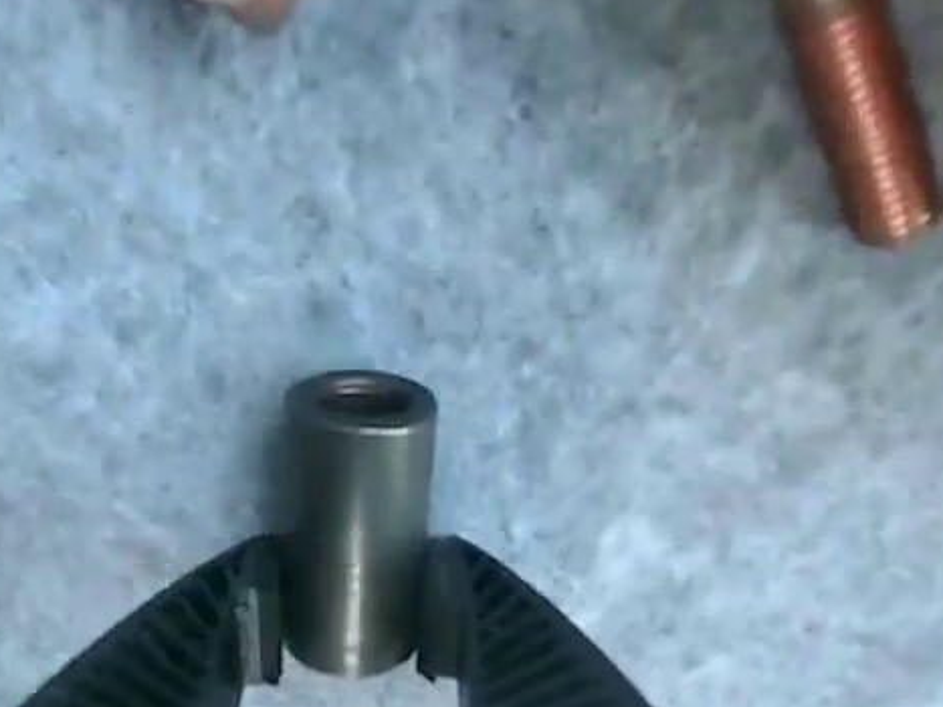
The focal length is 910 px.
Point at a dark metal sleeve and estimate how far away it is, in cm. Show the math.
Pixel: (360, 516)
Edges: (356, 675), (360, 370)
Apparent size = sqrt((360 - 356)**2 + (675 - 370)**2) = 305 px
True size ~ 3.7 cm
Depth = focal length * true size / apparent size = 910 * 3.7 / 305 = 11.0 cm
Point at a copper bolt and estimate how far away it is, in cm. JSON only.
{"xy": [847, 108], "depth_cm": 9.1}
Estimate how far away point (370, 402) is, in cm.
10.6
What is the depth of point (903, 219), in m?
0.095
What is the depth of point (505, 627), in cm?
10.2
